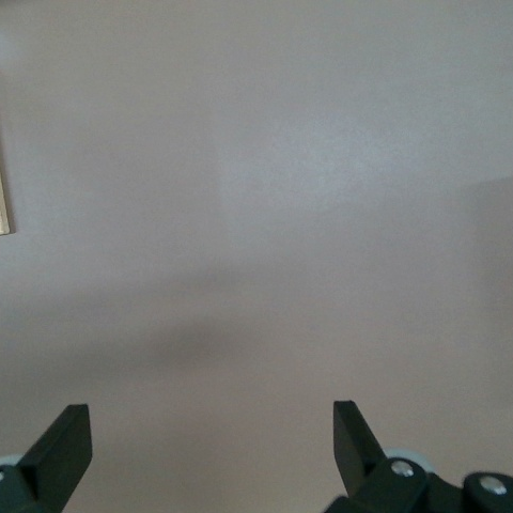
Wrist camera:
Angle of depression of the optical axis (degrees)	84
